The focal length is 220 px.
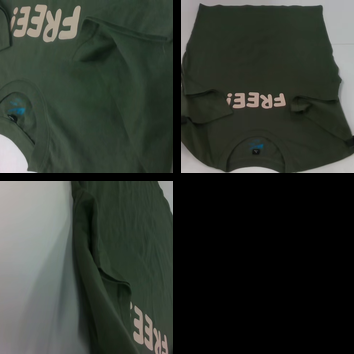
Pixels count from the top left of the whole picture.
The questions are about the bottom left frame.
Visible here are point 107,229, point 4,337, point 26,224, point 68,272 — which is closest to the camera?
point 4,337

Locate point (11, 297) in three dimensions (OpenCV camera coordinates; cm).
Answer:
(-5.5, 2.2, 16.2)

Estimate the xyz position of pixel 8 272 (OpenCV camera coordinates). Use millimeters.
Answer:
(-58, 4, 165)

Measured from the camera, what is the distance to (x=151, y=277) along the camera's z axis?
43.5 centimetres

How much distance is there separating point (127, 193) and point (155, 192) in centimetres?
23.2

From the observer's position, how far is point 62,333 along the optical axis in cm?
19.7

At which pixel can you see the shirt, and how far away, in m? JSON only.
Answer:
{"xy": [135, 253], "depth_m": 0.390}

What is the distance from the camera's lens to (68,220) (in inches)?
9.63

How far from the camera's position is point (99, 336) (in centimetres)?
22.2

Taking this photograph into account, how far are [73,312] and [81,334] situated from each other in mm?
24

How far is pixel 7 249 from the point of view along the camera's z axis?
16.8 cm

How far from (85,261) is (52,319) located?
0.238 ft

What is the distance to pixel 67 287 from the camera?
0.22m

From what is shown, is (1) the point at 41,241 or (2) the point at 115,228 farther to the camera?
(2) the point at 115,228

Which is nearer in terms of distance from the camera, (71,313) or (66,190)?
(71,313)

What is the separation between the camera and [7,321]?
0.15 meters

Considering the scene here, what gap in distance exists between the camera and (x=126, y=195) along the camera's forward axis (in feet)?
1.38

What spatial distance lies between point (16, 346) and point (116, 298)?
0.17 metres
